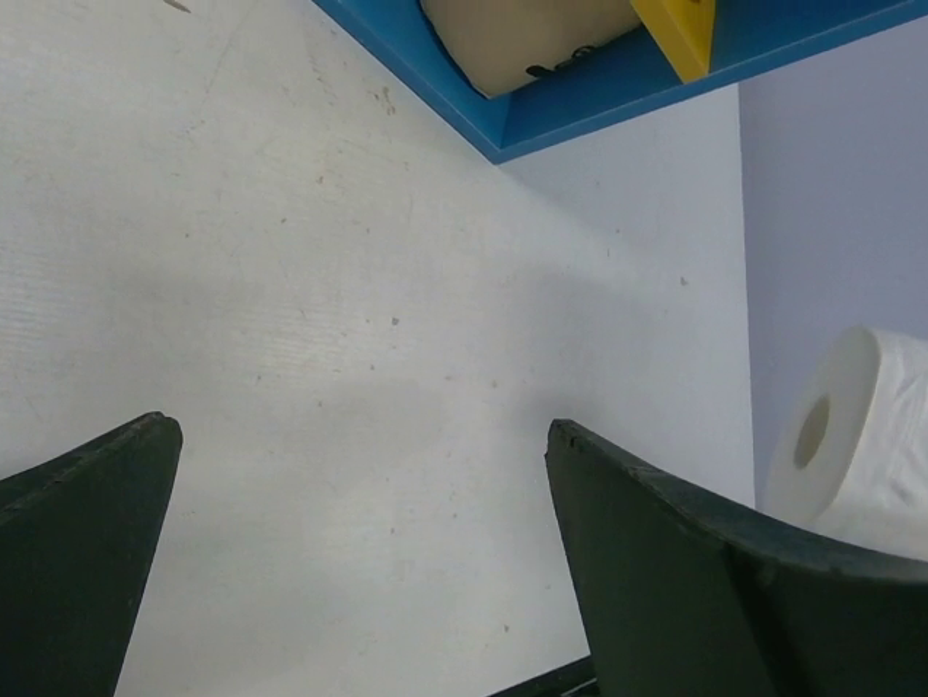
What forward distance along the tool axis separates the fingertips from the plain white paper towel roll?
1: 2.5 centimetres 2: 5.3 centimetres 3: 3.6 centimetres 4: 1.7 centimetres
3: 3.6 centimetres
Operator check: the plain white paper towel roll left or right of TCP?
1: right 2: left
1: right
